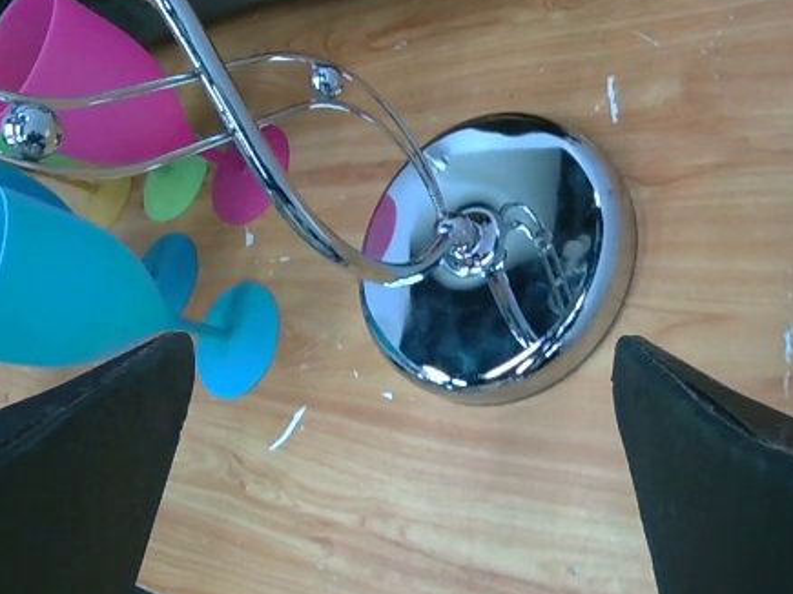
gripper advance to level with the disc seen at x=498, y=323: 0.104 meters
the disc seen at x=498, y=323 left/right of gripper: right
